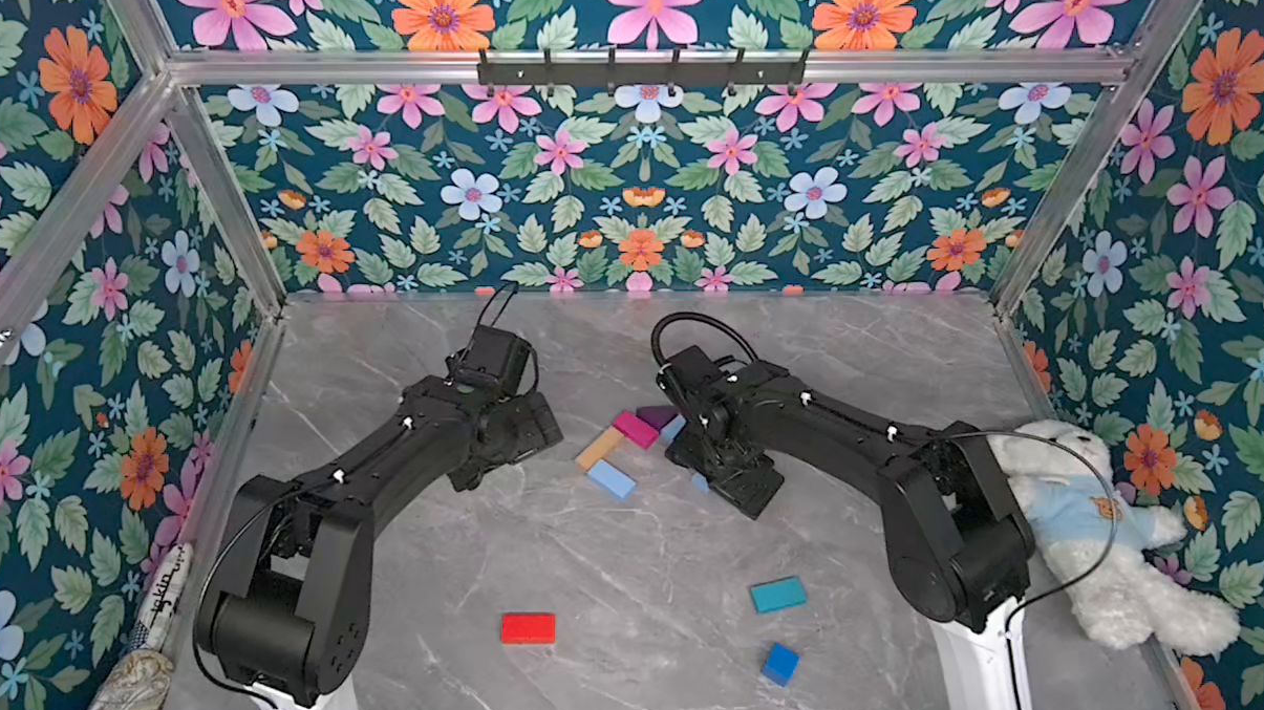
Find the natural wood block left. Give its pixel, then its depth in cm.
(612, 439), 104.6 cm
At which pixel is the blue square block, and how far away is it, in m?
(780, 662), 0.860 m
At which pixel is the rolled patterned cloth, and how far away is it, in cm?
(126, 704), 81.2 cm
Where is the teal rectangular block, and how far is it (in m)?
(782, 594), 0.919 m
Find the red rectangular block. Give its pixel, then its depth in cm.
(514, 628), 90.3 cm
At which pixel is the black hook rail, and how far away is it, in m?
(545, 71), 0.931 m
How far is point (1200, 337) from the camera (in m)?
0.882
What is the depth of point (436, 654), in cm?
87.6
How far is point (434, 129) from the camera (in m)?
1.039
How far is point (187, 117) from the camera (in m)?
0.980
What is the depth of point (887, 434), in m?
0.603
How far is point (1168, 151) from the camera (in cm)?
92.5
